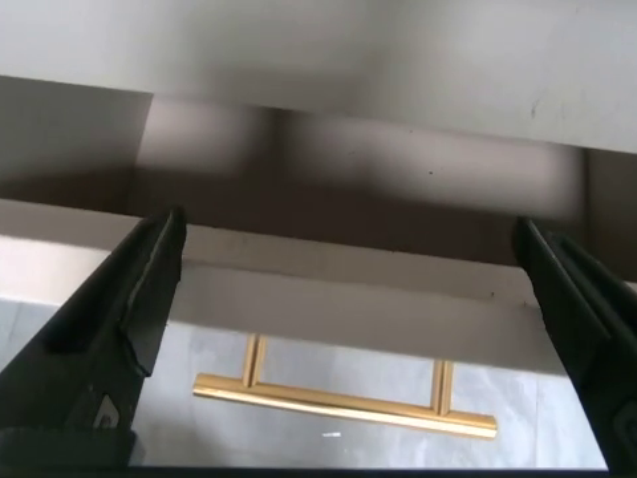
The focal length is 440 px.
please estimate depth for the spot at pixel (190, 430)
The estimated depth of the spot at pixel (190, 430) from the camera is 64.7 cm.
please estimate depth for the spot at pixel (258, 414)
The estimated depth of the spot at pixel (258, 414) from the camera is 65.0 cm.
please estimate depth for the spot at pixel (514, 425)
The estimated depth of the spot at pixel (514, 425) from the camera is 64.1 cm.
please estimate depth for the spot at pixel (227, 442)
The estimated depth of the spot at pixel (227, 442) from the camera is 64.1 cm.
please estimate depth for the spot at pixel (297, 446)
The estimated depth of the spot at pixel (297, 446) from the camera is 63.8 cm.
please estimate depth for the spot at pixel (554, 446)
The estimated depth of the spot at pixel (554, 446) from the camera is 63.3 cm.
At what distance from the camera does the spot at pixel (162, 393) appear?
In camera coordinates, the spot at pixel (162, 393) has a depth of 65.9 cm.
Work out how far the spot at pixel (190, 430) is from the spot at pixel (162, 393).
In the real scene, the spot at pixel (190, 430) and the spot at pixel (162, 393) are separated by 7.0 cm, point to point.
